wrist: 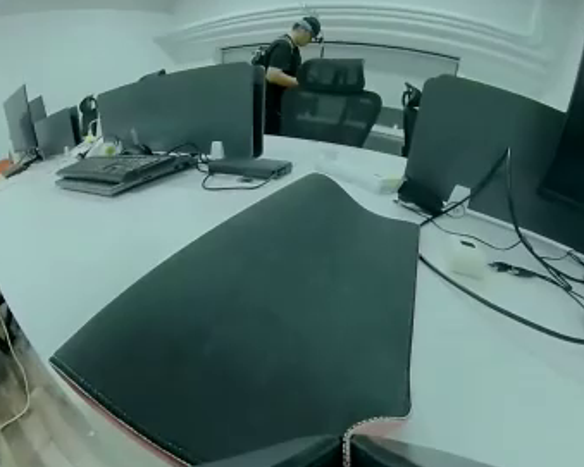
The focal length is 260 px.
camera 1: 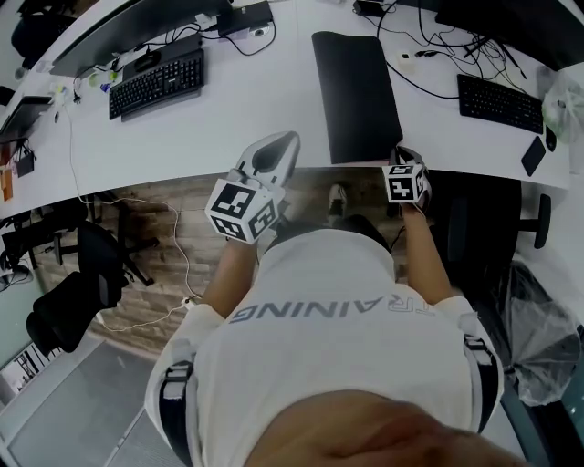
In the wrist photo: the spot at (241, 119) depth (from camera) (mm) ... 672
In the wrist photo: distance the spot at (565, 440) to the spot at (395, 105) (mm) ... 3739
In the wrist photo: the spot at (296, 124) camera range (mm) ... 1330
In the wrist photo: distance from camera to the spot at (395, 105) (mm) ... 3172
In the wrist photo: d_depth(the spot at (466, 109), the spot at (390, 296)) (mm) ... 163
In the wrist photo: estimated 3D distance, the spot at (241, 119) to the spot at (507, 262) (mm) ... 654
